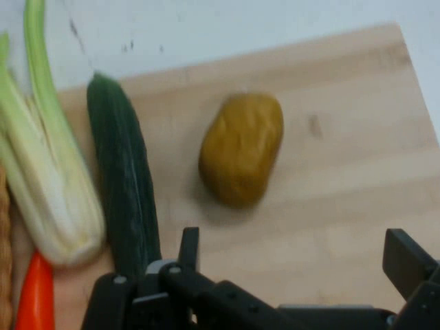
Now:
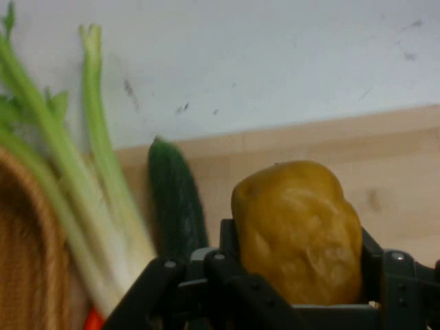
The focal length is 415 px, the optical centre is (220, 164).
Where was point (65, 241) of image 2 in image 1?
[6, 181]
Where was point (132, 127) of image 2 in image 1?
[76, 68]
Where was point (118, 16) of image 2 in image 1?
out of view
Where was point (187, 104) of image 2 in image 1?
[132, 41]
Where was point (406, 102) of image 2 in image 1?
[353, 24]
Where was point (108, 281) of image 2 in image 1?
[47, 215]
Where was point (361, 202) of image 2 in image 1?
[304, 128]
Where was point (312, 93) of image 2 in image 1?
[258, 22]
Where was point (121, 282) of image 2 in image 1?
[60, 215]
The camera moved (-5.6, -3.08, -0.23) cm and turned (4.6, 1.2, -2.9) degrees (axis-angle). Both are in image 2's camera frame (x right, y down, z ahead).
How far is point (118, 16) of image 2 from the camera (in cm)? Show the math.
Match in image 1: out of view, so can't triangulate
Depth by eye ≈ 46.0 cm
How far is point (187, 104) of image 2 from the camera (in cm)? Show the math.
Match in image 1: (132, 41)
Lens distortion: small
With the camera's turn undone = (132, 41) rotated by (-4.6, -1.2, 2.9) degrees = (130, 72)
Shift in x = 130 - 187 = -57 px
Pixels from centre = 130 - 220 = -90 px
Depth = (focal length × move right - pixels from centre × move ahead) / shift = (415 × (-5.6) - (-90) × (-0.23)) / (-57) = (-2324 - 20.7) / (-57) = -2344.7 / (-57) = 41.1 cm
